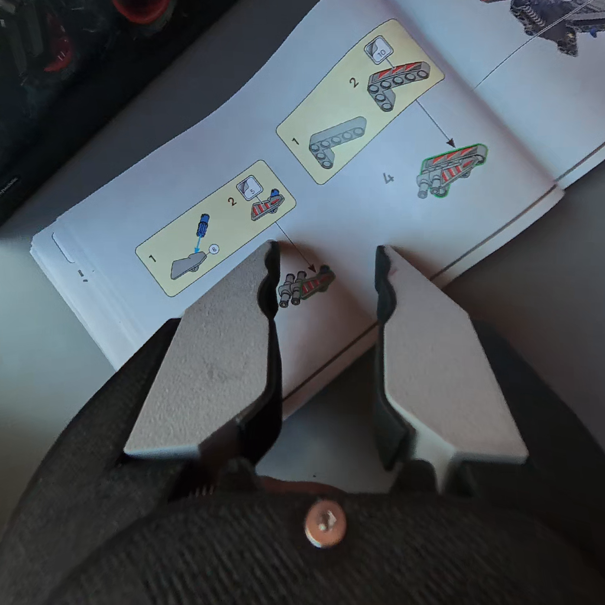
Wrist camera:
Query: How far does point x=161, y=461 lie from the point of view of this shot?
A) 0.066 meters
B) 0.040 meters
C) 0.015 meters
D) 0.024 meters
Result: A)
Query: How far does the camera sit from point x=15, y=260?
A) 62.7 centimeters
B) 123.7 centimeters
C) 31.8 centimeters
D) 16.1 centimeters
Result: D)
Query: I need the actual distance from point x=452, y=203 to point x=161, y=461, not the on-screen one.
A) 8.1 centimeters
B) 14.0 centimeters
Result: B)
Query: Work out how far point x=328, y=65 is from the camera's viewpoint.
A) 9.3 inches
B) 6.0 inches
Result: B)
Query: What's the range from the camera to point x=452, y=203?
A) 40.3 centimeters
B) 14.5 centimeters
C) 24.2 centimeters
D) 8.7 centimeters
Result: B)
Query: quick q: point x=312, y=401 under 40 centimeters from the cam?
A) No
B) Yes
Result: B)
